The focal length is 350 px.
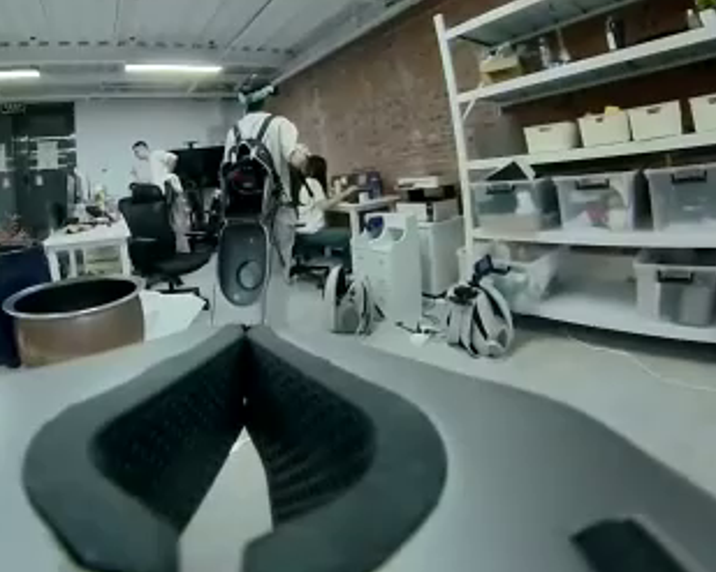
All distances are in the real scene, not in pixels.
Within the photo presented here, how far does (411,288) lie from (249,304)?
4.102 ft

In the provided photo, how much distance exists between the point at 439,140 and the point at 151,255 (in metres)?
2.663

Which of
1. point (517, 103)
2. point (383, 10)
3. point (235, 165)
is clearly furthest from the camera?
point (383, 10)

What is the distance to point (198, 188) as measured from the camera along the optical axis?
186.24 inches

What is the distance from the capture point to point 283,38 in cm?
356.2

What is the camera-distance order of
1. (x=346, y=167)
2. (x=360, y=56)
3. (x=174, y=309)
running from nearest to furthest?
(x=174, y=309), (x=360, y=56), (x=346, y=167)

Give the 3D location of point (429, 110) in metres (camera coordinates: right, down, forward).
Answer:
(0.711, -1.501, 2.910)

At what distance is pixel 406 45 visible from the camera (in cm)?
278.5

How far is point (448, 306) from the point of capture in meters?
2.189

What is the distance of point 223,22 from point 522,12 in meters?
3.055

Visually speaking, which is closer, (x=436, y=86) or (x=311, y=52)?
(x=436, y=86)

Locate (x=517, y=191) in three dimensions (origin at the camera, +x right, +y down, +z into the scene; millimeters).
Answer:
(929, -483, 1975)

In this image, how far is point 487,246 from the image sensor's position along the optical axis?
8.368ft

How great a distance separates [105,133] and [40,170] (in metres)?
1.075

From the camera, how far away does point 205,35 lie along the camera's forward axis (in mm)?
3063

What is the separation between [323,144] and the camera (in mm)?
4102

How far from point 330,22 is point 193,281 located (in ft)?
11.088

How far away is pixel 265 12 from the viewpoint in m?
2.662

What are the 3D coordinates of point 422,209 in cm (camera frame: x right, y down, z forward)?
(51.0, -56.3, 272.8)

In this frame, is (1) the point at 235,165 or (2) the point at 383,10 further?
(2) the point at 383,10

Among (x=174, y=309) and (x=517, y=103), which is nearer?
(x=174, y=309)

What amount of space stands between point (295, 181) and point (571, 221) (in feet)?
5.043

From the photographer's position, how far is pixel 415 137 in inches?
123.36
